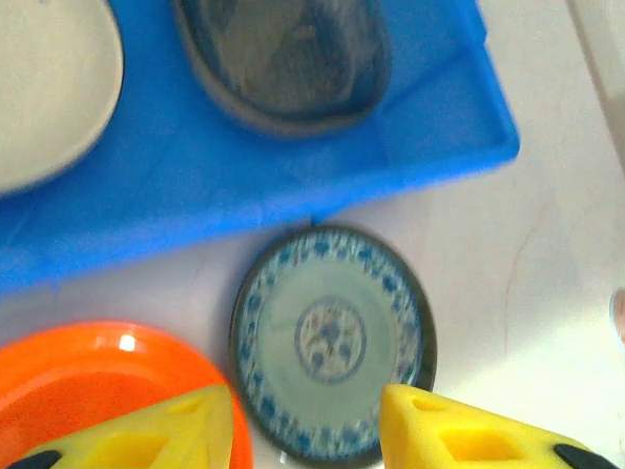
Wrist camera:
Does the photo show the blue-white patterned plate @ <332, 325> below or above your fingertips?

Above.

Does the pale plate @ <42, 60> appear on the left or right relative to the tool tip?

Left.

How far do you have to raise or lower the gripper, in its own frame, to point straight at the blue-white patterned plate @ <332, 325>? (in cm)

Down 8.7 centimeters.

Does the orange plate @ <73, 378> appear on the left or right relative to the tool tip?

Left.

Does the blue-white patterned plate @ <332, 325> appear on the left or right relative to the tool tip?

Right.

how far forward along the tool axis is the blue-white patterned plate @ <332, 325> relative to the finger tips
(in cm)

15.2 centimeters.

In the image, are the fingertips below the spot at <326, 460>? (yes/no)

No.

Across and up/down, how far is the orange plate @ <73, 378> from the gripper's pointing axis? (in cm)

Left 10.7 centimeters, down 6.3 centimeters.

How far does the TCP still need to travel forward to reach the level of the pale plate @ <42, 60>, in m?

0.153 meters.

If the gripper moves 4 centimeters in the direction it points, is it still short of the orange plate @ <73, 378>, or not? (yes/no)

Yes.

